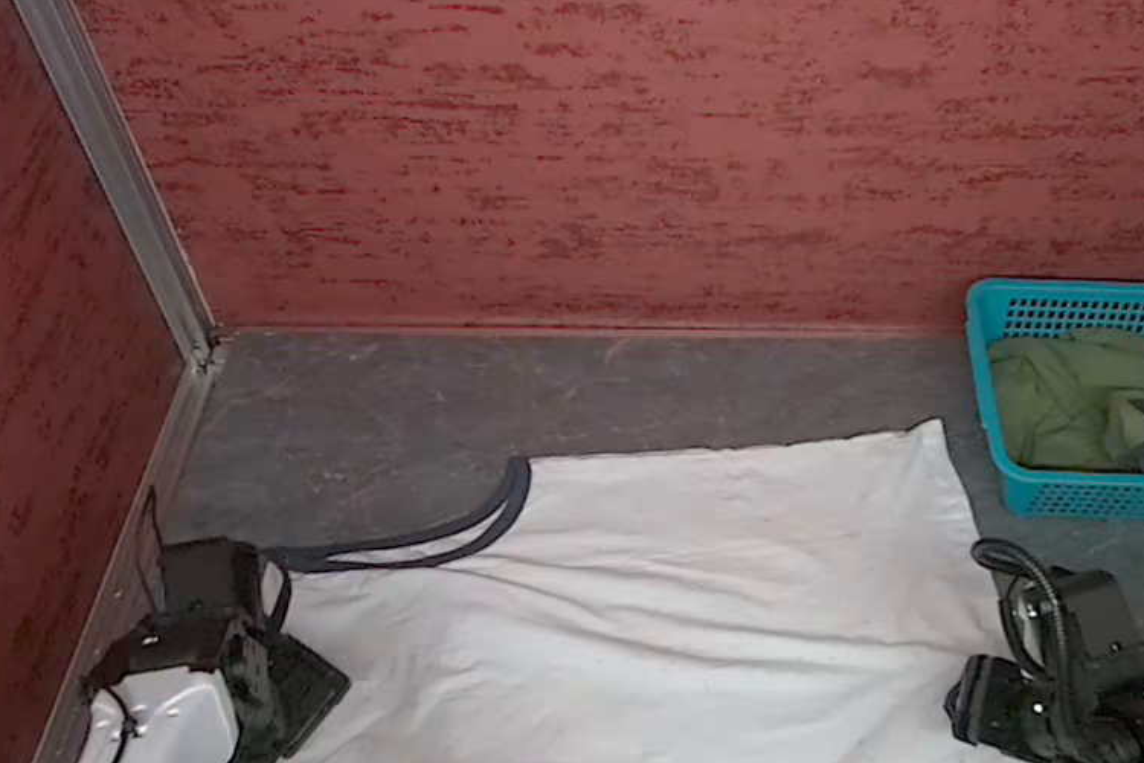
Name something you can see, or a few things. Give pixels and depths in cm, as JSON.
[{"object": "white tank top", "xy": [699, 692], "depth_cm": 96.2}]
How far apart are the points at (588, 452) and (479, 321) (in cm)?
23.4
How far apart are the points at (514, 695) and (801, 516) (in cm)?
33.0
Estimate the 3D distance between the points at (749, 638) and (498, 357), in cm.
44.0
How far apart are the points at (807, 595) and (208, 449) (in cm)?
63.1
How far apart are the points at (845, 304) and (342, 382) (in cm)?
56.2
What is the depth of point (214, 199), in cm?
113.2
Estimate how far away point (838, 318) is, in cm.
126.4
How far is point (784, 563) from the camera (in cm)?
105.5
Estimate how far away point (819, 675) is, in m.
0.97
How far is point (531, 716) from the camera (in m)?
0.94
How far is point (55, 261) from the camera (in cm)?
99.7
